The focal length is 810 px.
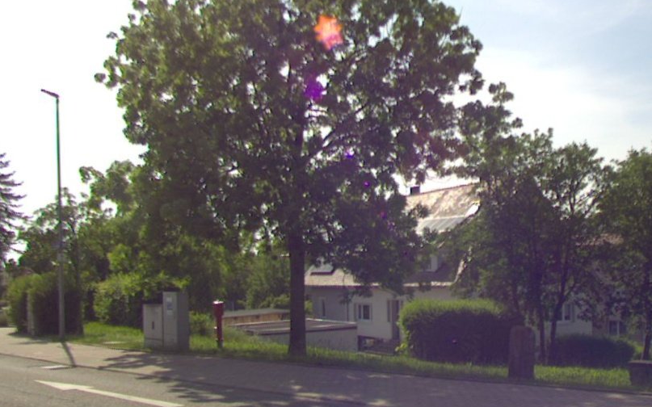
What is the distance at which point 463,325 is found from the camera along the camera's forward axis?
2307 cm

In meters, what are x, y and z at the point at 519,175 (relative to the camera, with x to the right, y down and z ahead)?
(6.84, -0.98, 27.99)

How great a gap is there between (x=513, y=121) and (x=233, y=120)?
7.02 metres

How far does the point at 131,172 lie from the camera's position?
71.9ft

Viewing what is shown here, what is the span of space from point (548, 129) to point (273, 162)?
549 inches

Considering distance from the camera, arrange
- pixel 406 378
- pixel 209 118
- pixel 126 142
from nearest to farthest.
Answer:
pixel 406 378 → pixel 209 118 → pixel 126 142

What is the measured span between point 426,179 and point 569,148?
356 inches

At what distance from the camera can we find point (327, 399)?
35.6 ft

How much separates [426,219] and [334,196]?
2178 mm

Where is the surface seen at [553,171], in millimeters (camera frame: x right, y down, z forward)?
(7647, -1064, 26688)

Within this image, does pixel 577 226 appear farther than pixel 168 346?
Yes

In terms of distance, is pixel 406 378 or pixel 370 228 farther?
pixel 370 228

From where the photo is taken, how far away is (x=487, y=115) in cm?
1999

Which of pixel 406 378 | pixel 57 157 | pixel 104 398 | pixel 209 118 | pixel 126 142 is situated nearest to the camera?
pixel 104 398

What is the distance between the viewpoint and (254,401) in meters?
11.0

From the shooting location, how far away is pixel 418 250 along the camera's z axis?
16540 millimetres

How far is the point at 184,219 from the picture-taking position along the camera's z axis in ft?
56.2

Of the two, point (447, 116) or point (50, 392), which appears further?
point (447, 116)

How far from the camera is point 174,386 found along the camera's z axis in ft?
43.7

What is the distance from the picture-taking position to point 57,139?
2631cm

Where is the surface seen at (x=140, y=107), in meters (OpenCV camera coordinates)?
(-4.28, -2.14, 19.72)

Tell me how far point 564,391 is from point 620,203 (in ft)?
57.8

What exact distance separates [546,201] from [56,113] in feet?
51.6
